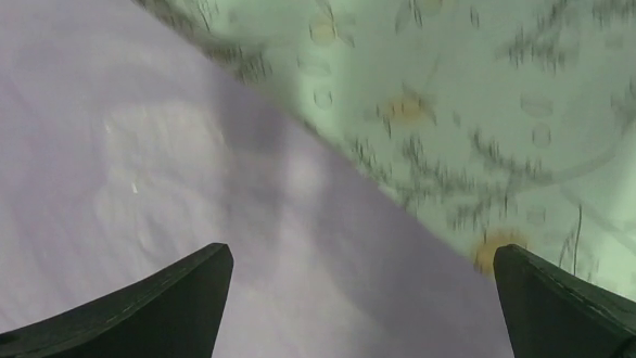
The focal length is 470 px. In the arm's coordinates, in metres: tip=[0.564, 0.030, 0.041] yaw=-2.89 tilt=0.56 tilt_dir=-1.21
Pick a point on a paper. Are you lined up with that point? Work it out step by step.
Paper: at (557, 75)
Where the gripper would land: (369, 210)
Gap right in the picture ≈ 0.066 m
Gap up in the picture ≈ 0.051 m
Picture right, in the arm's axes = (cos(yaw), sin(yaw)) = (cos(-2.89), sin(-2.89)) = (-0.969, -0.249)
Picture up, in the arm's axes = (-sin(yaw), cos(yaw)) = (0.249, -0.969)
Move = gap right × picture right + gap up × picture up = 0.066 × (-0.969, -0.249) + 0.051 × (0.249, -0.969) = (-0.051, -0.066) m
New position = tip + move = (0.564, 0.030) + (-0.051, -0.066) = (0.513, -0.036) m
Length of the move = √((-0.051)² + (-0.066)²) = 0.083 m
Lined up (within 0.02 m)? 0.083 ≥ 0.02, so no
